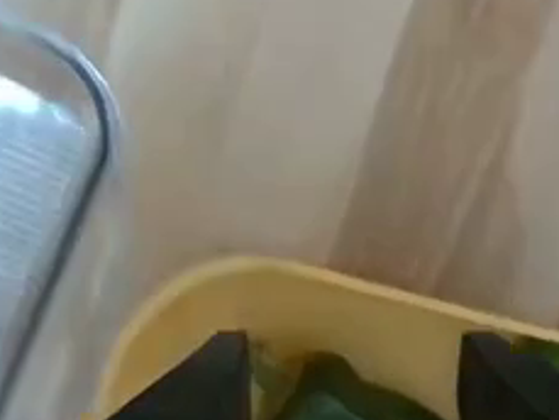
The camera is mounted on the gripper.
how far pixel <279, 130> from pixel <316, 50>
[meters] It comes to 0.028 m.
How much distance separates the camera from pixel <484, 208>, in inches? 10.7 in from the camera.
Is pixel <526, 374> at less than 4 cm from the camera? No
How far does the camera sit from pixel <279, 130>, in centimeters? Somewhere near 26.0 cm.
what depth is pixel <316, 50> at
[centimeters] 25.8 cm.
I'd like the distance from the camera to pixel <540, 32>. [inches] About 10.4 in.
